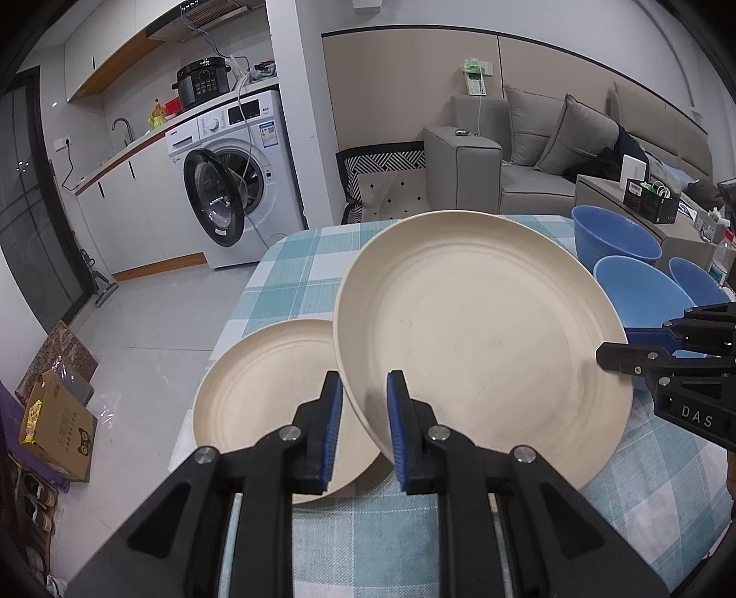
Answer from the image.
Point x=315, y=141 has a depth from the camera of 105.6cm.
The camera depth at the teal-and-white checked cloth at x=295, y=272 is 44.2cm.
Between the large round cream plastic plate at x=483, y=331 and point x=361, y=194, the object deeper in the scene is point x=361, y=194.
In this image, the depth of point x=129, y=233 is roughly 138.5cm.
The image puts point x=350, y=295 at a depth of 14.6cm.
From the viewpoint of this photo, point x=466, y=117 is 123.9cm away.
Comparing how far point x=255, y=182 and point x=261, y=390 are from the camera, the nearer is point x=261, y=390.
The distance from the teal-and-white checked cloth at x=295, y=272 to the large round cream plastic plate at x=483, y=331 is 34.6cm.
